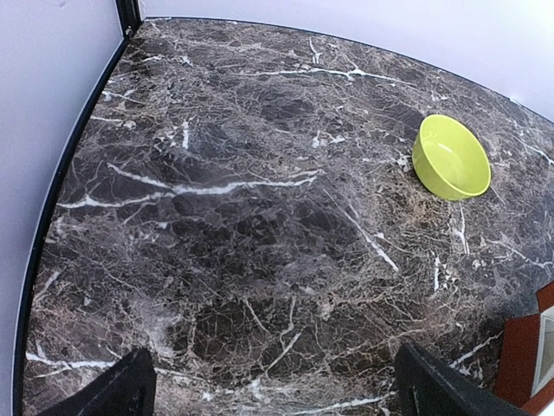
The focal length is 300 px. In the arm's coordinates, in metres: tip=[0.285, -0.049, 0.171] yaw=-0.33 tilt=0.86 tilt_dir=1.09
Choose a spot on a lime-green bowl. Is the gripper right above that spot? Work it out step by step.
Lime-green bowl: pixel (448, 156)
Where the gripper would land: (244, 349)
Error right in the image ≈ 0.264 m
Error up in the image ≈ 0.215 m
Image right, in the arm's axes = (cos(yaw), sin(yaw)) = (cos(-0.33), sin(-0.33)) = (0.946, -0.324)
Image up, in the arm's axes = (-sin(yaw), cos(yaw)) = (0.324, 0.946)
Move = error right × image right + error up × image up = 0.264 × (0.946, -0.324) + 0.215 × (0.324, 0.946) = (0.319, 0.118) m
Target = tip + move = (0.285, -0.049) + (0.319, 0.118) = (0.604, 0.069) m
Distance to move = √(0.319² + 0.118²) = 0.340 m
Lined up (within 0.02 m)? 0.340 ≥ 0.02, so no
